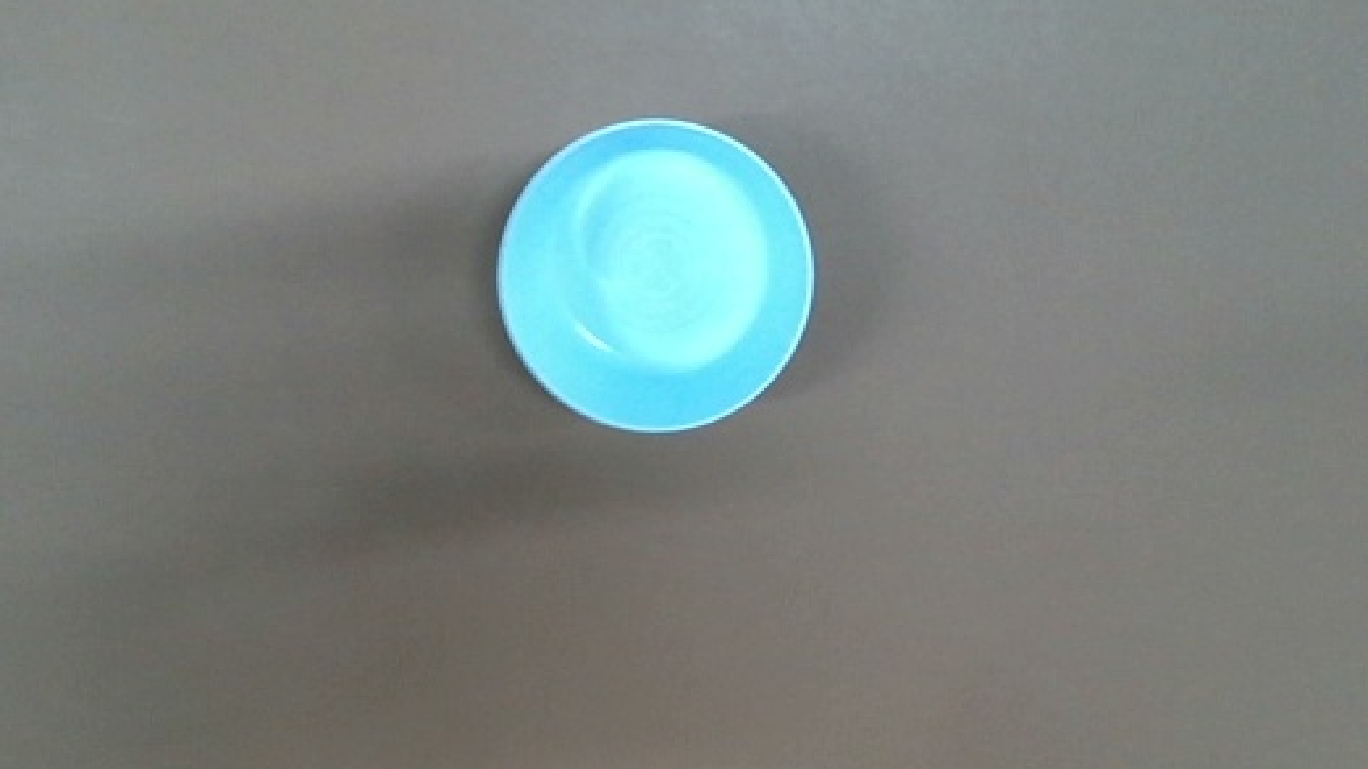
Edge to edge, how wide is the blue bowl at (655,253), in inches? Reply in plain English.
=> The real width of the blue bowl at (655,253) is roughly 4.9in.
